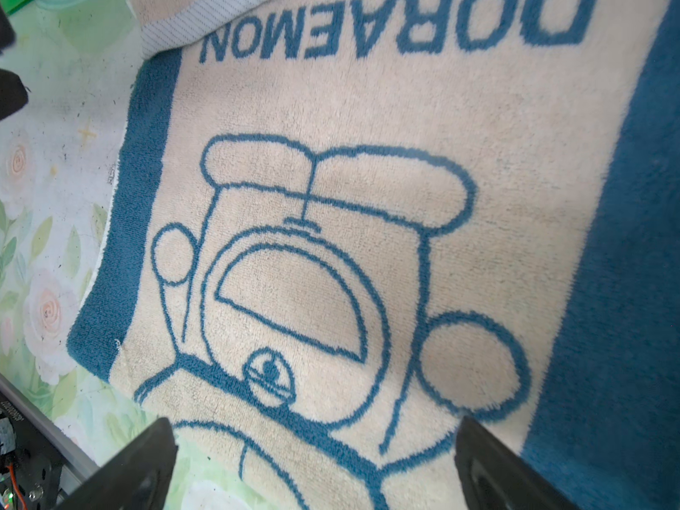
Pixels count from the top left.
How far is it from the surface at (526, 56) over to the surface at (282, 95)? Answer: 125 mm
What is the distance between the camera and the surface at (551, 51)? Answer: 130 mm
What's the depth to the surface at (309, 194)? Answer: 168 mm
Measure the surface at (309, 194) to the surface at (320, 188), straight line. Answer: 8 mm
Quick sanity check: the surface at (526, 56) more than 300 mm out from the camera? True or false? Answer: False
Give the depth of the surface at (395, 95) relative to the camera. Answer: 154 mm
